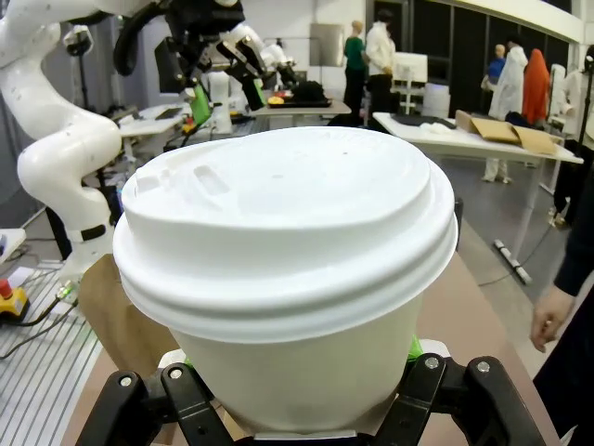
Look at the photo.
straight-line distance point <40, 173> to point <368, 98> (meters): 4.45
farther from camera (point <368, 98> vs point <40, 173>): point <368, 98>
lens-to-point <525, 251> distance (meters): 2.22
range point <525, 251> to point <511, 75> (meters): 1.85
